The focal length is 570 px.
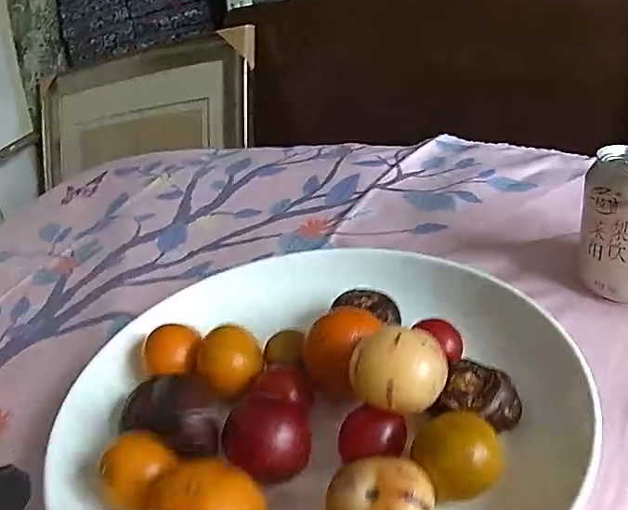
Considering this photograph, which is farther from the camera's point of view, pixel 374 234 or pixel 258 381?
pixel 374 234

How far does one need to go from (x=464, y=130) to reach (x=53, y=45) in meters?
1.181

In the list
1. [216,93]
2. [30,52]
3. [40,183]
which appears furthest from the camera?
[40,183]

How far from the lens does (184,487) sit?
0.194 metres

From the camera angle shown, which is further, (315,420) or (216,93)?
(216,93)

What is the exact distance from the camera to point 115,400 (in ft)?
0.944

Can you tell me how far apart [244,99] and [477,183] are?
0.817 meters

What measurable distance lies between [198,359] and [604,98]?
0.963 metres

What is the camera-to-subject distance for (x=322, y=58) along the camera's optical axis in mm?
1161

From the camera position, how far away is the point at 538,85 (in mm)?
1002

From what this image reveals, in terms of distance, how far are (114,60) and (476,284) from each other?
1.282 m

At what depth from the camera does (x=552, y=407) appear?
0.764 ft

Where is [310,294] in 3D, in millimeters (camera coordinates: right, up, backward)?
(-2, -24, -347)

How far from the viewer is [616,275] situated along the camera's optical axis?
0.315m

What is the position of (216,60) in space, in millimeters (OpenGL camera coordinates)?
(-219, 435, -1208)

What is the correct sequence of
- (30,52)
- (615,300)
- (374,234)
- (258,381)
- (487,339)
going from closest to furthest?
(258,381), (487,339), (615,300), (374,234), (30,52)

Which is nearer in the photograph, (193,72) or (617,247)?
(617,247)

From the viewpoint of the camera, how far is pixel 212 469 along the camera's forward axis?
0.204 metres

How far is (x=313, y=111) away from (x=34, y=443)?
1.016 metres

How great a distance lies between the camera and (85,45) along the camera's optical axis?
1469 millimetres

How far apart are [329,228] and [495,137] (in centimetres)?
73.9

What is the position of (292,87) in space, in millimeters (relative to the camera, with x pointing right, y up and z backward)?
(-54, 365, -1208)

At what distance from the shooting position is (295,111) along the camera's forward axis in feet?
4.013
